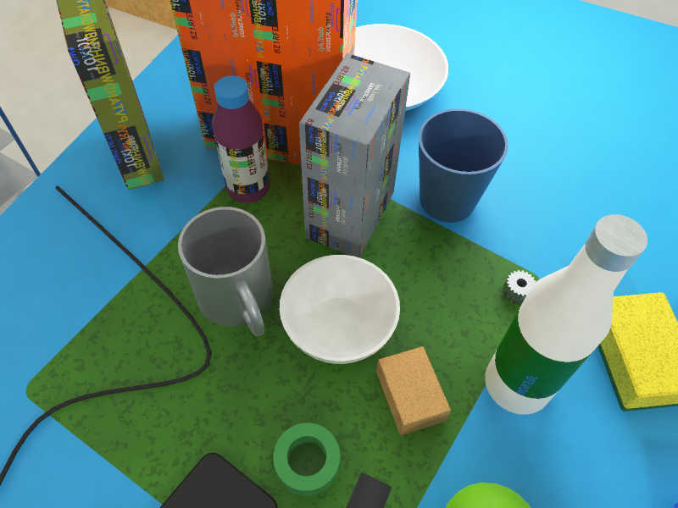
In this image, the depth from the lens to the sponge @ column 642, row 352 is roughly 52.8 cm.
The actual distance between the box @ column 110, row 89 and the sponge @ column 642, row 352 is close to 52.8 cm.
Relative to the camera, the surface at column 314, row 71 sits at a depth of 57.2 cm.
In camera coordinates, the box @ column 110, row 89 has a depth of 55.6 cm.
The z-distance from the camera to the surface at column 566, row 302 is 40.2 cm.
